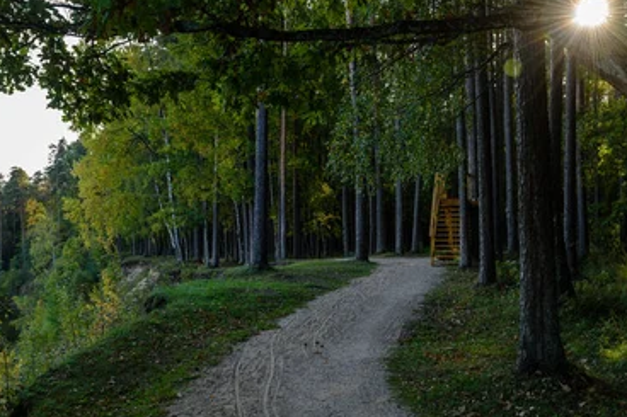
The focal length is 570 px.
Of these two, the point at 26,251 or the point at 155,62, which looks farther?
the point at 26,251

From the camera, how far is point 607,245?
855 inches

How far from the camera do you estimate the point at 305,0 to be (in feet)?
24.5

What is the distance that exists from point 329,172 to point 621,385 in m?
10.5

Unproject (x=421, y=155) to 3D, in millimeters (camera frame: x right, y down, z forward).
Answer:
(2544, -1236, 13910)

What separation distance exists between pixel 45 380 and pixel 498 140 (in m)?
22.5

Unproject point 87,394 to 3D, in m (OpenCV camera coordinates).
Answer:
(-3.63, 2.98, 8.71)

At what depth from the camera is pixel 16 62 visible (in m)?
4.86

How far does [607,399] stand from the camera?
7.21 m

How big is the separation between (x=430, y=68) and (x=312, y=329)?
18.9 feet

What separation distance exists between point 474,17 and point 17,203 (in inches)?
2992

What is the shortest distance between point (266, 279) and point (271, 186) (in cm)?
1655

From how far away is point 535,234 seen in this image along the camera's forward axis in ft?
25.7

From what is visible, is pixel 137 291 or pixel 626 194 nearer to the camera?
pixel 626 194

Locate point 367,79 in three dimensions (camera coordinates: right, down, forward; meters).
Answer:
(0.84, -2.06, 9.36)

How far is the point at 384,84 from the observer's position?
36.5ft

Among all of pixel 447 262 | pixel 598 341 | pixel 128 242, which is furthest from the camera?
pixel 128 242

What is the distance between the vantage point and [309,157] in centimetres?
3114

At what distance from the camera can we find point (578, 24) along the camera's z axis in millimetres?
4910

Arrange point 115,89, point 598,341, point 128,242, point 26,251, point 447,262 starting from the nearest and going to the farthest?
point 115,89
point 598,341
point 447,262
point 128,242
point 26,251

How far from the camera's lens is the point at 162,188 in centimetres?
3079

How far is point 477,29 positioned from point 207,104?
19.0 metres
